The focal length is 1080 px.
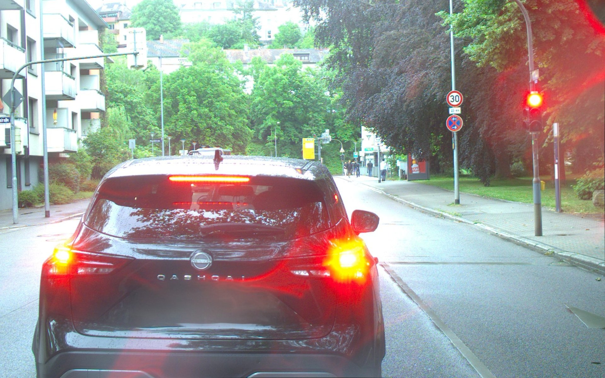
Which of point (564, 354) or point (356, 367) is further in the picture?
point (564, 354)

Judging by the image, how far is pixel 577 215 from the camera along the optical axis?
29338mm

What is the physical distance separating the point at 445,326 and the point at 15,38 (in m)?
36.9

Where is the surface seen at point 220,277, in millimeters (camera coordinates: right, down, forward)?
(-379, 432, 5115)

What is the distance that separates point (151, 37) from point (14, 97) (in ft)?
35.5

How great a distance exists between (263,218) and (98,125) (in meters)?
63.9

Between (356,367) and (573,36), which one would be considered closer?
(356,367)

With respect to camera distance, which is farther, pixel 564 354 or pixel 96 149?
pixel 96 149

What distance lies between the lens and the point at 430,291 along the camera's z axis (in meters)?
13.7

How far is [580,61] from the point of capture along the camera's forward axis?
34610mm

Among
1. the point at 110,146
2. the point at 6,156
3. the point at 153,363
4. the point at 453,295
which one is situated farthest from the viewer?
the point at 110,146

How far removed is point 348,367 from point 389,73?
177 feet

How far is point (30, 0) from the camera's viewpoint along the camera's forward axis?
42.8 metres

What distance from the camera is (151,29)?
117 feet

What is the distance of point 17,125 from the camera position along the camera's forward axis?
39.5m

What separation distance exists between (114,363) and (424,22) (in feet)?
177

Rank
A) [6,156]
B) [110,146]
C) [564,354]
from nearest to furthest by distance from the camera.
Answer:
[564,354], [6,156], [110,146]

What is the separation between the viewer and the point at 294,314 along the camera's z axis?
5.16m

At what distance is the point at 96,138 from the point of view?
64102 mm

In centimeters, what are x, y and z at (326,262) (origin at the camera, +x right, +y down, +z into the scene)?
(12, 37, 518)

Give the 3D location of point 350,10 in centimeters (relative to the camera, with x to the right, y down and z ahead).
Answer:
(287, -1004, 6243)

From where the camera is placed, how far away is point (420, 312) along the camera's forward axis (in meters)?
11.9

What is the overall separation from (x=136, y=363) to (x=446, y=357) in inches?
177
